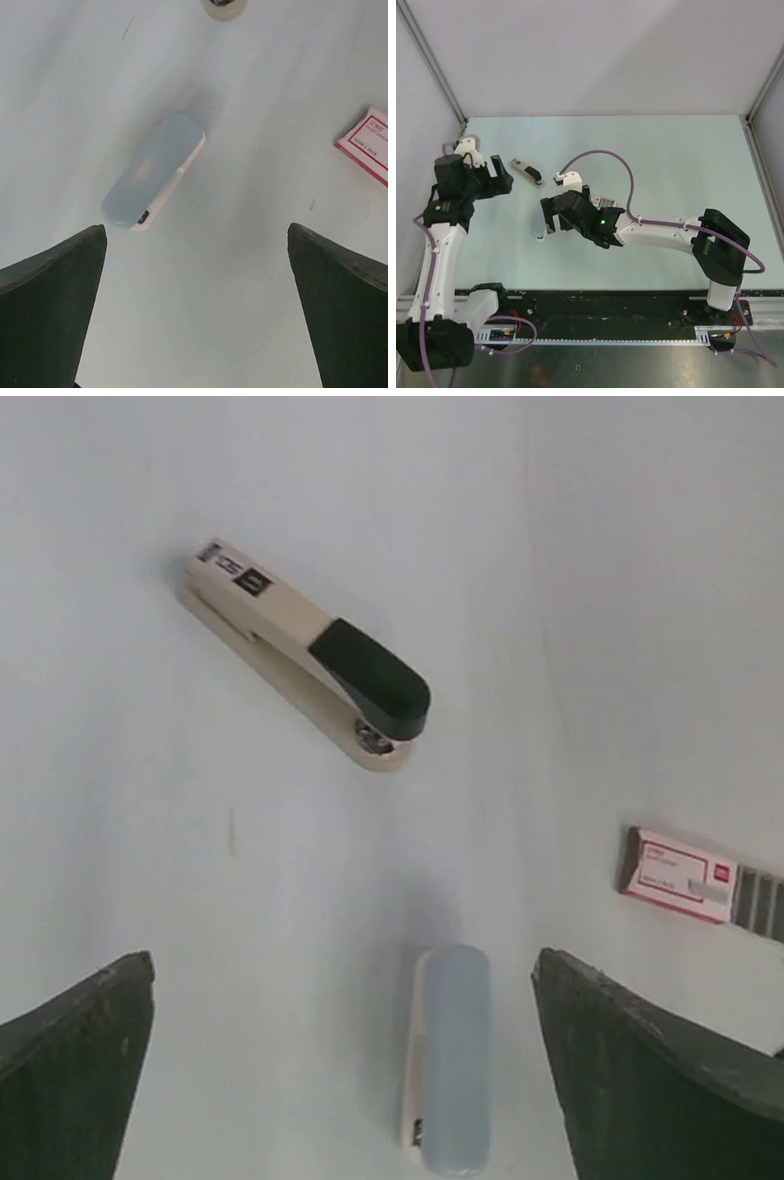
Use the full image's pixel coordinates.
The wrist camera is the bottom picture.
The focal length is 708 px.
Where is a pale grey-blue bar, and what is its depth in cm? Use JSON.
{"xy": [454, 1056], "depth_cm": 35.9}
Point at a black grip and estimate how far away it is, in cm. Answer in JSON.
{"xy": [373, 678], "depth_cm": 33.8}
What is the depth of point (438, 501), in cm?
41.4
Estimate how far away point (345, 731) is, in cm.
37.8
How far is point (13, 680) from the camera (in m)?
0.344
